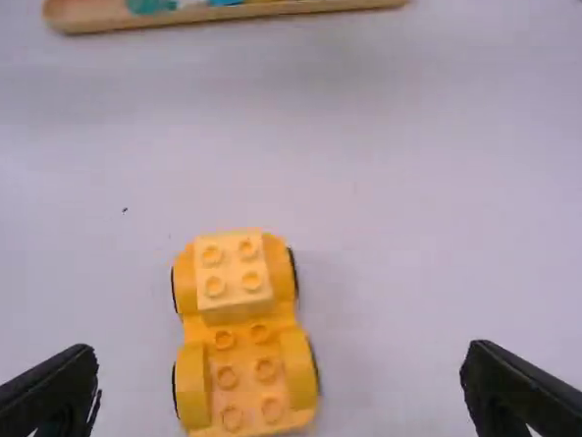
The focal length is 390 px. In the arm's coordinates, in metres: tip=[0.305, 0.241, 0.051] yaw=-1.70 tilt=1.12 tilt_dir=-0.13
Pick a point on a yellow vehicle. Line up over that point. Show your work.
Yellow vehicle: pixel (244, 367)
Going straight down, the gripper lands at: (281, 425)
Gap right in the picture ≈ -0.016 m
Gap up in the picture ≈ 0.022 m
Picture right, in the arm's axes = (cos(yaw), sin(yaw)) = (cos(-1.70), sin(-1.70)) = (-0.129, -0.992)
Picture up, in the arm's axes = (-sin(yaw), cos(yaw)) = (0.992, -0.129)
Move = gap right × picture right + gap up × picture up = -0.016 × (-0.129, -0.992) + 0.022 × (0.992, -0.129) = (0.024, 0.013) m
New position = tip + move = (0.305, 0.241) + (0.024, 0.013) = (0.329, 0.254) m
Length of the move = √(0.024² + 0.013²) = 0.027 m
Lined up before the move (within 0.02 m)? 0.027 ≥ 0.02, so no
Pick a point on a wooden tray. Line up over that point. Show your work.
Wooden tray: pixel (211, 16)
Going straight down, the gripper lands at: (281, 425)
Gap right in the picture ≈ -0.068 m
Gap up in the picture ≈ 0.359 m
Picture right, in the arm's axes = (cos(yaw), sin(yaw)) = (cos(-1.70), sin(-1.70)) = (-0.129, -0.992)
Picture up, in the arm's axes = (-sin(yaw), cos(yaw)) = (0.992, -0.129)
Move = gap right × picture right + gap up × picture up = -0.068 × (-0.129, -0.992) + 0.359 × (0.992, -0.129) = (0.365, 0.021) m
New position = tip + move = (0.305, 0.241) + (0.365, 0.021) = (0.670, 0.262) m
Length of the move = √(0.365² + 0.021²) = 0.366 m
Lined up before the move (within 0.02 m)? 0.366 ≥ 0.02, so no
